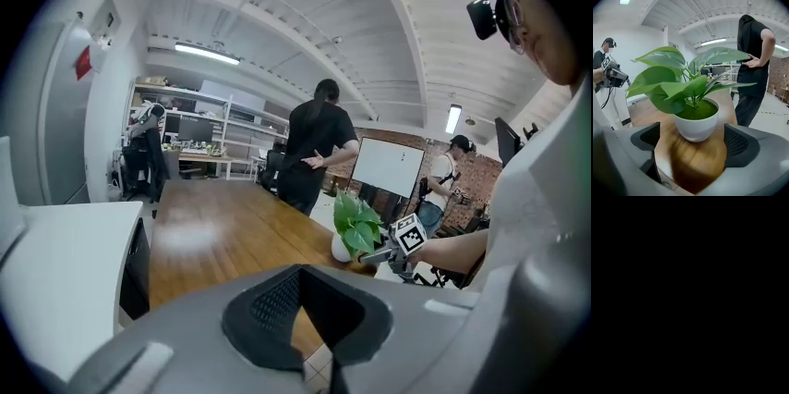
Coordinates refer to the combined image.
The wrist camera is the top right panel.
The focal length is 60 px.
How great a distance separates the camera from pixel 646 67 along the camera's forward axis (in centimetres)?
124.3

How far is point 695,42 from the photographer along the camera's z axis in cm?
263.3

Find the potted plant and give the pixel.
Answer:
[694,114]

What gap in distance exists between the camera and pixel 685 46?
2379 millimetres

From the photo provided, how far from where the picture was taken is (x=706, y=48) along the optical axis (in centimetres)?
293.8

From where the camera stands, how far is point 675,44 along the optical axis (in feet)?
5.374

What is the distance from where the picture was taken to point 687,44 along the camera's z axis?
248.9cm

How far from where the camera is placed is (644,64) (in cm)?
117.0
